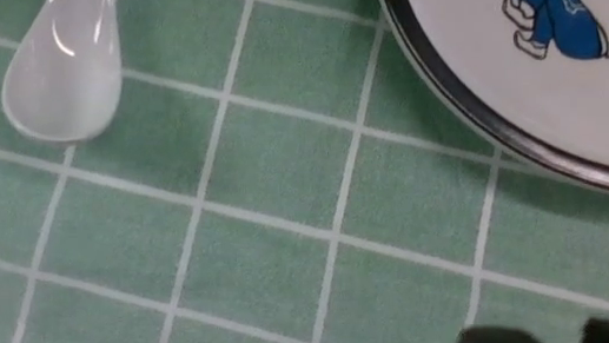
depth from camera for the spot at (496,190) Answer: ~38.4 centimeters.
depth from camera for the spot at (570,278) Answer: ~38.0 centimeters.
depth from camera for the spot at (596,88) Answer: ~39.1 centimeters.
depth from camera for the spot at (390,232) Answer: ~37.5 centimeters.
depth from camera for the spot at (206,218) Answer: ~36.7 centimeters.
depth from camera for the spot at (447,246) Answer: ~37.7 centimeters.
